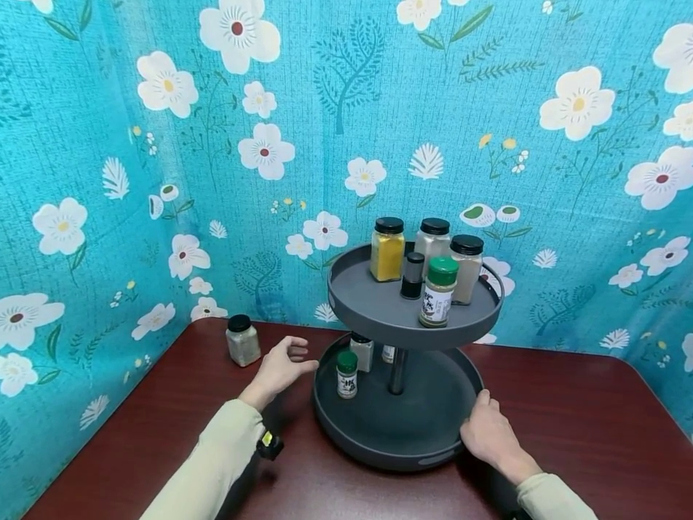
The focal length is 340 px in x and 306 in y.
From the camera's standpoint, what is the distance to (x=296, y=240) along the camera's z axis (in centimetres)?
70.1

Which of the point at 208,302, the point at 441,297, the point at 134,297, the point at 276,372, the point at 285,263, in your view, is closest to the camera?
the point at 441,297

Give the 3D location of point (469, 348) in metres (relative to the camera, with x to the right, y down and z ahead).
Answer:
(0.285, 0.228, 0.784)

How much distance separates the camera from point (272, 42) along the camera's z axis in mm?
493

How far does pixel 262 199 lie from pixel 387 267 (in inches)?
11.08

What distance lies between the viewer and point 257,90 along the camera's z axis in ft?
1.734

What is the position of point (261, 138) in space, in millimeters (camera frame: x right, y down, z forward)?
(-139, -222, 571)

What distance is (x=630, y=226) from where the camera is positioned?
543 millimetres

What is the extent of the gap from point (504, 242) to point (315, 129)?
398 millimetres

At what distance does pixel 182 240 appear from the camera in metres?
0.720

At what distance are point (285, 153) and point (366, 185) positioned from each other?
152mm

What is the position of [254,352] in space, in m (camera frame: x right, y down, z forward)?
(-0.189, 0.210, 0.715)

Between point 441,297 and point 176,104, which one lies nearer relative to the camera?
point 441,297

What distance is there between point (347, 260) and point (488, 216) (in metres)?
0.264

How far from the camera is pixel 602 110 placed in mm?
472

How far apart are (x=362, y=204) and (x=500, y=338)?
18.19 inches

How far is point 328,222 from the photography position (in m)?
0.659

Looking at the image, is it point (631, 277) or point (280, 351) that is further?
point (631, 277)

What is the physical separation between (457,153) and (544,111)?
5.17 inches

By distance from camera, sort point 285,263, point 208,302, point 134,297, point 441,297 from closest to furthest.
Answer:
1. point 441,297
2. point 134,297
3. point 285,263
4. point 208,302

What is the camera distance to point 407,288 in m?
0.505

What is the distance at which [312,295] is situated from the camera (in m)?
0.772

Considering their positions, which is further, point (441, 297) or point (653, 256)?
point (653, 256)
